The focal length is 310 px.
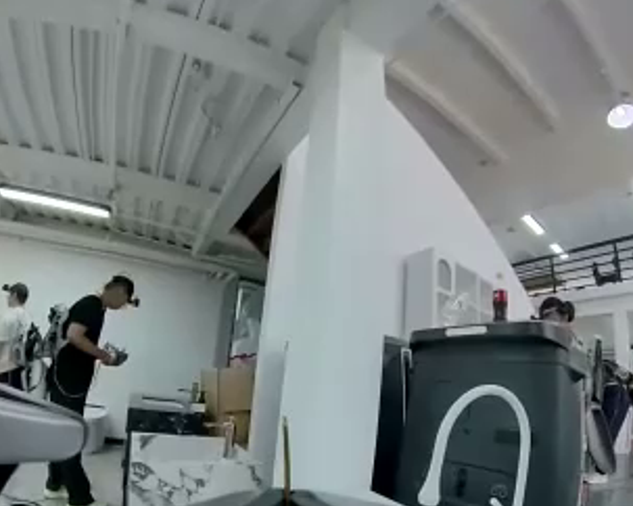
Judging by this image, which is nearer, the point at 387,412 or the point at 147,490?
the point at 147,490

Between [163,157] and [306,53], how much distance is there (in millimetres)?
1555

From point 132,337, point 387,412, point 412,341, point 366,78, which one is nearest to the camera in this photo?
point 412,341

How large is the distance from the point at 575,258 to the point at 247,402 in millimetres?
5954

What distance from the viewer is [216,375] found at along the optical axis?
5.412 feet

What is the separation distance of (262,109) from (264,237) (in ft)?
4.787

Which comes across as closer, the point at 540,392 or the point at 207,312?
the point at 540,392

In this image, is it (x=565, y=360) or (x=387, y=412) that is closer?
(x=565, y=360)

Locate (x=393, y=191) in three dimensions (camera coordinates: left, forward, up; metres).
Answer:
(-0.608, 2.554, 0.498)

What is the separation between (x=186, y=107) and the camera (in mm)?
2148

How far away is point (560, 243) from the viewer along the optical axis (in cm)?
521.8

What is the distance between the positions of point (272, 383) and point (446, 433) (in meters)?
1.319

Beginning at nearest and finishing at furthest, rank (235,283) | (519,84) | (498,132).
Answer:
(235,283)
(519,84)
(498,132)

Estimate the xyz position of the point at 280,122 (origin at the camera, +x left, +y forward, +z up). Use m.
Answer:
(0.207, 1.959, 0.807)

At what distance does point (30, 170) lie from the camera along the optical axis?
2.336 metres

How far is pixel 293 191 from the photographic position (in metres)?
2.030

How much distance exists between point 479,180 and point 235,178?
519.5cm

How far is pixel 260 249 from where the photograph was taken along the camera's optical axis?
11.573 feet

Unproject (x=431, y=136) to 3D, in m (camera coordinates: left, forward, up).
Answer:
(-1.946, 5.411, 2.035)

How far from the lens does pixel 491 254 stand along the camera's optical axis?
3162 mm

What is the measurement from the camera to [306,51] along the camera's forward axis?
1735 millimetres

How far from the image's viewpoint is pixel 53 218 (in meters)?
3.351

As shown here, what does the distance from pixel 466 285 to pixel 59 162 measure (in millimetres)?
3633
